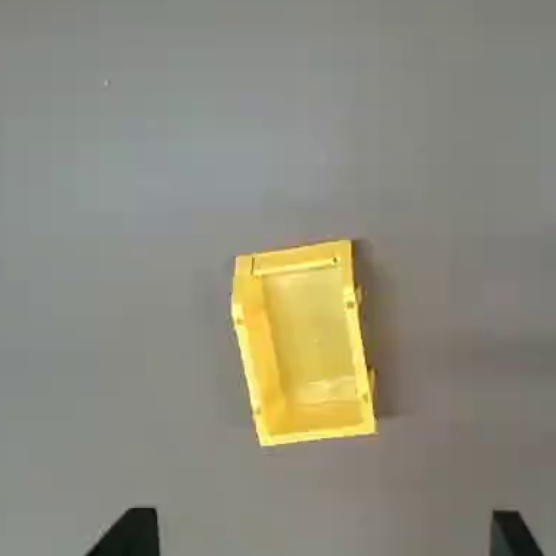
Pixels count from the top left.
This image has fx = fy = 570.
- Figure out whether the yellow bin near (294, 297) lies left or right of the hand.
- Pretty sure it's left.
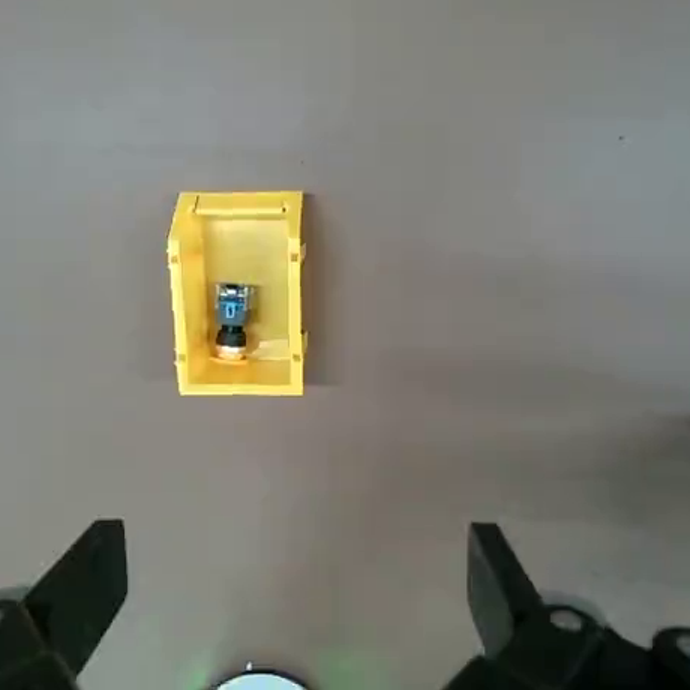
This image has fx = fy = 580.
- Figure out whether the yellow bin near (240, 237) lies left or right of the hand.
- Pretty sure it's left.
